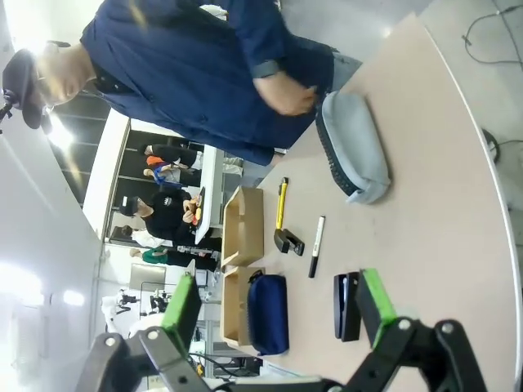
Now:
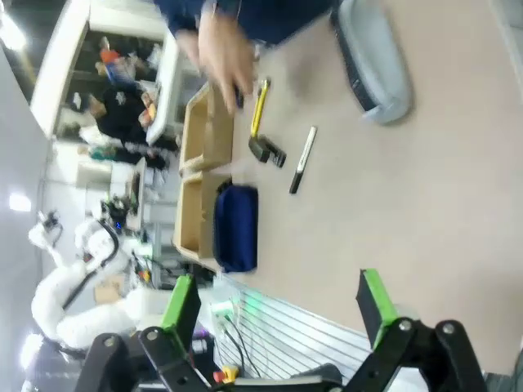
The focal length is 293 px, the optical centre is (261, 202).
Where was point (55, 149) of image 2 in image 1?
[108, 250]
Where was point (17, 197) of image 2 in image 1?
[71, 293]
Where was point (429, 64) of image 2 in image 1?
[400, 140]
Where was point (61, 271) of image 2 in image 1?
hidden
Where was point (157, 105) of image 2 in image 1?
[202, 209]
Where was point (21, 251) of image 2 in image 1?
[73, 344]
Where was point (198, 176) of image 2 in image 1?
[235, 270]
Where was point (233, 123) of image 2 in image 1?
[263, 221]
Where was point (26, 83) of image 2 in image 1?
[76, 186]
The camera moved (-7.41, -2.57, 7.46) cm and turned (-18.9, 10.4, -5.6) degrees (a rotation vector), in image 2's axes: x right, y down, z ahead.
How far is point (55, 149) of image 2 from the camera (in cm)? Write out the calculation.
Match in image 1: (108, 250)
Lens distortion: too large to triangulate
Depth ~ 519.0 cm
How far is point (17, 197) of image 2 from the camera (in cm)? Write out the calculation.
Match in image 1: (71, 293)
Lens distortion: too large to triangulate
Depth ~ 339.7 cm
